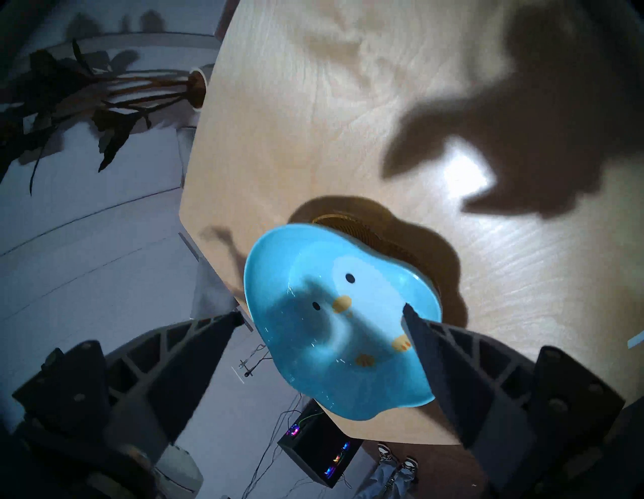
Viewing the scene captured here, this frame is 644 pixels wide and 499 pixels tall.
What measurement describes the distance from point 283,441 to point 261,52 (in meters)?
2.106

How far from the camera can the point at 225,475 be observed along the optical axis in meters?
1.501

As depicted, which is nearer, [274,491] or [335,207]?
[335,207]

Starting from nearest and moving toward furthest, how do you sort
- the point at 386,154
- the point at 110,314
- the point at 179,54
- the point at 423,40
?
the point at 423,40, the point at 386,154, the point at 179,54, the point at 110,314

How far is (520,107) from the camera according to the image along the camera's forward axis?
13.2cm

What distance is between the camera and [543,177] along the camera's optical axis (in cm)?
14.1

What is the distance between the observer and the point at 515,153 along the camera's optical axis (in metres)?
0.146

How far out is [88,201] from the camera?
4.744 feet

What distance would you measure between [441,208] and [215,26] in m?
1.651

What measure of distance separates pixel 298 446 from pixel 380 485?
37.18 inches

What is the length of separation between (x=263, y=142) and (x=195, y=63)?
1279 mm

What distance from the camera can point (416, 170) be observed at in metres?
0.193

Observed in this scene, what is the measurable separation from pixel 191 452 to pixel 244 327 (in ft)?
3.458

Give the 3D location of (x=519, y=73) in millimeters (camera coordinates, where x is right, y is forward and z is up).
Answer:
(129, 123, 114)

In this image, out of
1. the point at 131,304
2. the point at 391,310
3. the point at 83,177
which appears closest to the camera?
the point at 391,310

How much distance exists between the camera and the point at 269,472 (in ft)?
5.440

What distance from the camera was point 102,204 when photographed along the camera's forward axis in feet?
5.160

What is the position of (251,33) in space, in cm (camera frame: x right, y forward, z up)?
(-7.1, 22.2, 22.8)

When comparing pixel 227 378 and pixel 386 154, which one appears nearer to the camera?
pixel 386 154

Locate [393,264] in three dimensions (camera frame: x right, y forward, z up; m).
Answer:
(0.054, 0.174, -0.010)

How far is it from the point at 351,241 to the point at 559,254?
157mm

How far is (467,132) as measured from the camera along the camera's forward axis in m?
0.159

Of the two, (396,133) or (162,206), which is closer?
(396,133)
